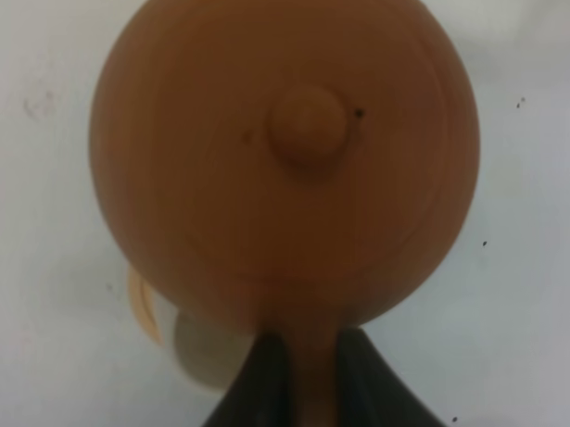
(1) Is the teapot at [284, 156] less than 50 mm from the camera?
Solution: no
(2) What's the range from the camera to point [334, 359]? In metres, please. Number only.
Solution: 0.109
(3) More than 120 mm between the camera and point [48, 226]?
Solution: yes
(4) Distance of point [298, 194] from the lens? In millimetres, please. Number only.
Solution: 134
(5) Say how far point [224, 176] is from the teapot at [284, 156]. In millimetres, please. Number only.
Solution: 15
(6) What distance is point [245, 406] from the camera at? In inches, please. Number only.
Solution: 3.4
